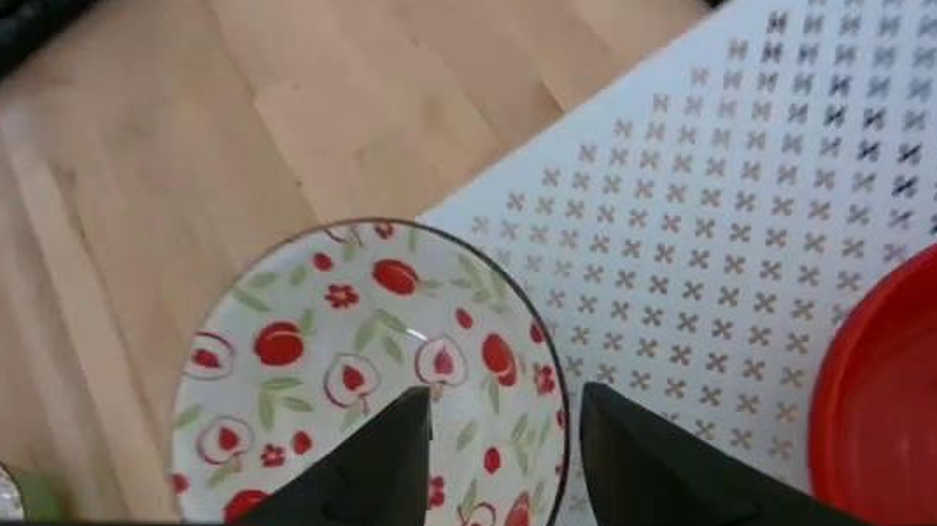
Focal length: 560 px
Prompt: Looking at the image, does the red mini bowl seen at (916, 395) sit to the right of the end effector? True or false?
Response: true

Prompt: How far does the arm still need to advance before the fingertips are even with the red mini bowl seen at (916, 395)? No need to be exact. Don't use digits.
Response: forty millimetres

